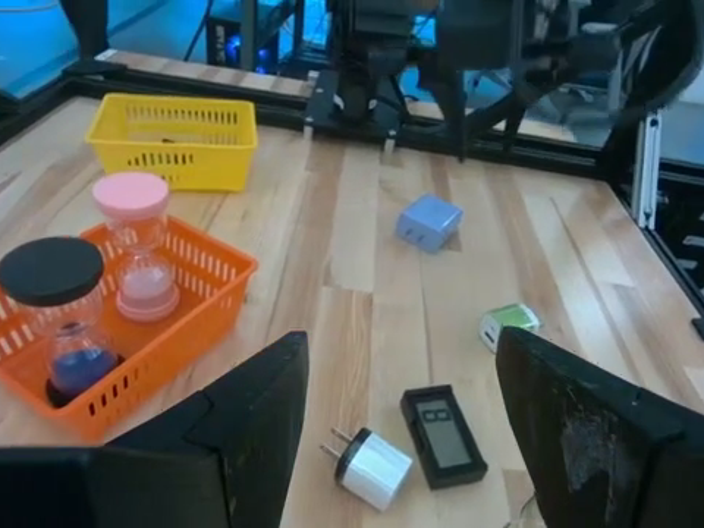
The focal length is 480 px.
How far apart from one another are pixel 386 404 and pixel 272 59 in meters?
2.48

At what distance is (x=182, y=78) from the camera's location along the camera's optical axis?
67.4 centimetres

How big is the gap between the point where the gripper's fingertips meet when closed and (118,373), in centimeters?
19.9

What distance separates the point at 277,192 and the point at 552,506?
0.46m

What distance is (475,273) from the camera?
1.469 feet

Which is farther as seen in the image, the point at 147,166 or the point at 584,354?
the point at 147,166

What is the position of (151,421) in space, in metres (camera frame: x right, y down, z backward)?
(-0.027, 0.021, -0.065)

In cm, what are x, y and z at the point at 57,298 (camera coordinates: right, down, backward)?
(-14.1, 1.7, -23.0)

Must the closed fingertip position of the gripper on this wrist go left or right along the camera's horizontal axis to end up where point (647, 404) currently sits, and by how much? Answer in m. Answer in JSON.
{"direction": "right", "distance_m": 0.030}

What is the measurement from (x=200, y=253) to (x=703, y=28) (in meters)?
0.59

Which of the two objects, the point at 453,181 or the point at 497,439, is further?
the point at 453,181

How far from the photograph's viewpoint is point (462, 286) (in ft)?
1.41

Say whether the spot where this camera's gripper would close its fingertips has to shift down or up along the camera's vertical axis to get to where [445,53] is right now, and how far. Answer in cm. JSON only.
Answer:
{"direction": "up", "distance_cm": 15.9}

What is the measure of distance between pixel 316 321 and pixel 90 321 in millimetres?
159

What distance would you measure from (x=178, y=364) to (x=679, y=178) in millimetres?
678

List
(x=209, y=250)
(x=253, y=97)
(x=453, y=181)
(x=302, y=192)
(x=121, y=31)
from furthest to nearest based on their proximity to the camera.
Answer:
(x=121, y=31)
(x=253, y=97)
(x=453, y=181)
(x=302, y=192)
(x=209, y=250)

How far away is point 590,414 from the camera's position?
0.07 meters

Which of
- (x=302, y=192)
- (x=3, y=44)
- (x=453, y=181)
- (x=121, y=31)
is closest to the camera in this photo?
(x=302, y=192)

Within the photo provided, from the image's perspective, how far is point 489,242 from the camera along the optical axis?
1.612ft

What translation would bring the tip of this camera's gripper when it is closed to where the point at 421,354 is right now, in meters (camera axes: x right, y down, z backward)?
(0.040, 0.049, -0.251)

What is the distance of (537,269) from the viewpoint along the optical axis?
46.6cm

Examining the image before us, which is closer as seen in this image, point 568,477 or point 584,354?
point 568,477

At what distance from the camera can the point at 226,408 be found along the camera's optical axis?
6.8 cm

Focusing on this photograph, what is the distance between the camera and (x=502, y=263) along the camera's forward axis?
467 mm

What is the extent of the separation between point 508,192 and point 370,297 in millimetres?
276

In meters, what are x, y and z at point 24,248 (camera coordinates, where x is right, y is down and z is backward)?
(-0.166, -0.008, -0.243)

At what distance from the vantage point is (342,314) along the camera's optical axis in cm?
38.3
